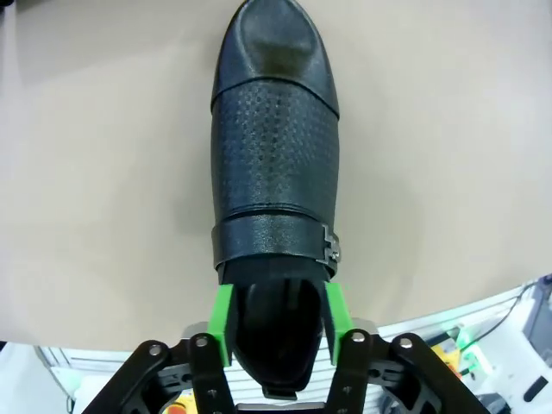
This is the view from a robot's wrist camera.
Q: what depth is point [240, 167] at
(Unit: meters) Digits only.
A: 0.167
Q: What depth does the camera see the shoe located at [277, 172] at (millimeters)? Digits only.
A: 165
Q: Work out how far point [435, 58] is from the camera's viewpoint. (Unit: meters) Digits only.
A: 0.211
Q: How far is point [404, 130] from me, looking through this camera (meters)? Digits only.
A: 0.233
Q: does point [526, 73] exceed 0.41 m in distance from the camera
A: nope
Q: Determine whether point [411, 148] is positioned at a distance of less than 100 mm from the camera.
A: nope
